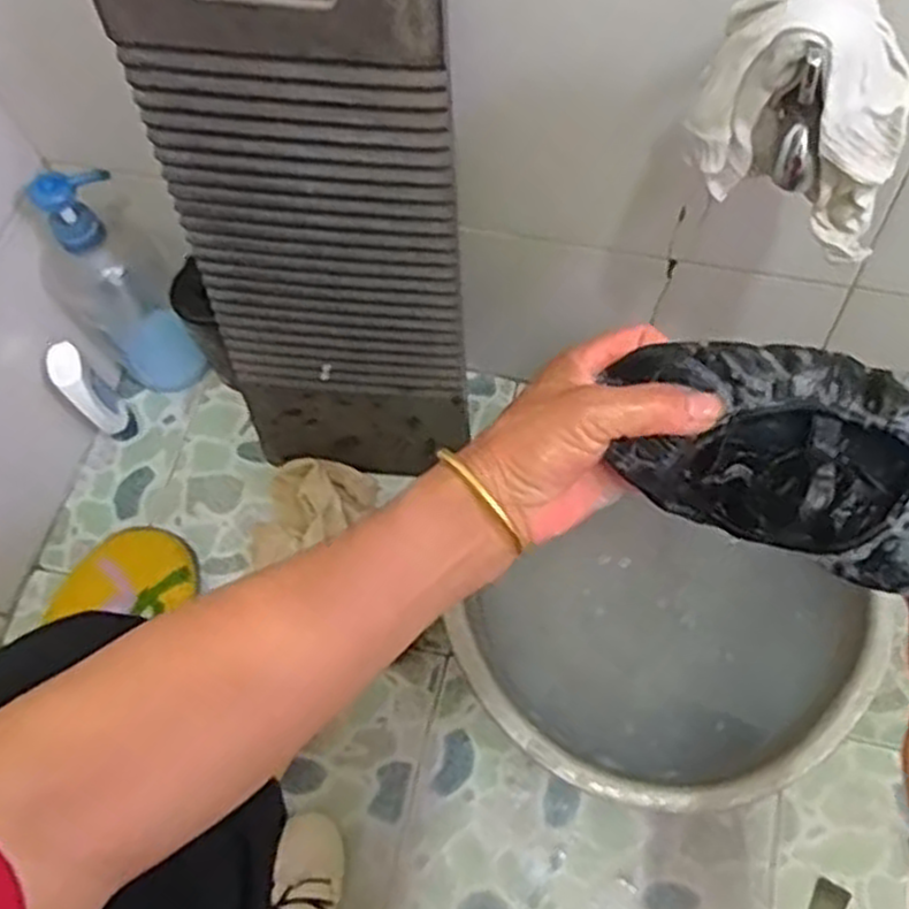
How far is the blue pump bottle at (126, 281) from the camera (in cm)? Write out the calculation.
Opposite edges: (41, 170), (175, 394)
Real size ≈ 22.6 cm
Size in the image = √((175 - 41)² + (394 - 170)²) = 261 px
Focal length ≈ 900 px
Distance = focal length × real size / size in the image = 900 × 22.6 / 261 = 77.9 cm
